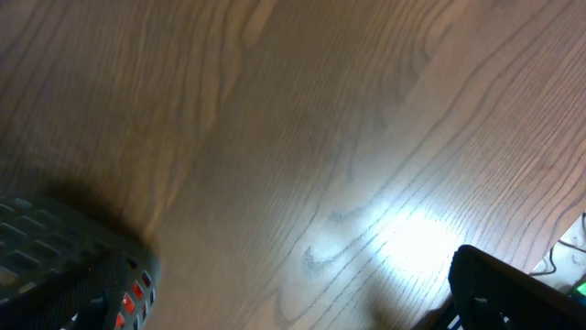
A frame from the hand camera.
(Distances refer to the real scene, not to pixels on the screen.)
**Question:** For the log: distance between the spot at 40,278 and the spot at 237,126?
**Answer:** It comes to 24.8 centimeters.

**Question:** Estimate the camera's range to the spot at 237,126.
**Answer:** The spot at 237,126 sits about 35.3 centimeters away.

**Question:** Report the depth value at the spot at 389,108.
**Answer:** Its depth is about 34.3 centimeters.

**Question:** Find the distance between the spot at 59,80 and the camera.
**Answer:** Around 34.8 centimeters.

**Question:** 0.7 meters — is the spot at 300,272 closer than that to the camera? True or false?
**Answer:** true

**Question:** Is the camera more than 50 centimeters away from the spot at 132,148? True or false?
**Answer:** false

